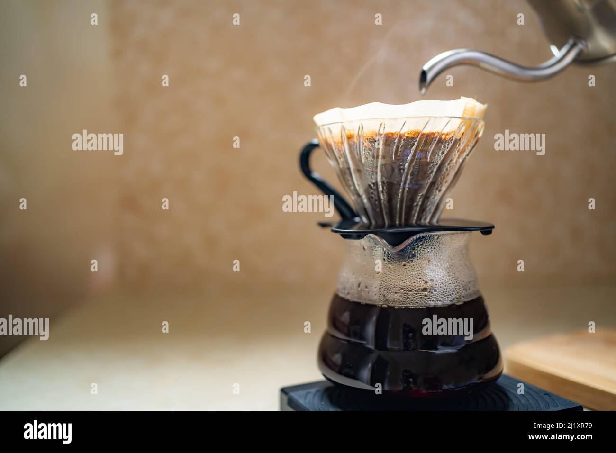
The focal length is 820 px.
The depth at the black dripper handle is 0.62 m.
The depth at the paper coffee filter seen at x=403, y=111 is 0.54 m.
The depth at the glass carafe is 0.53 m.
The depth at the glass pour over dripper is 0.54 m.
The depth at the black digital scale is 0.54 m.
The depth at the gooseneck kettle spout seen at x=499, y=63 is 0.59 m.
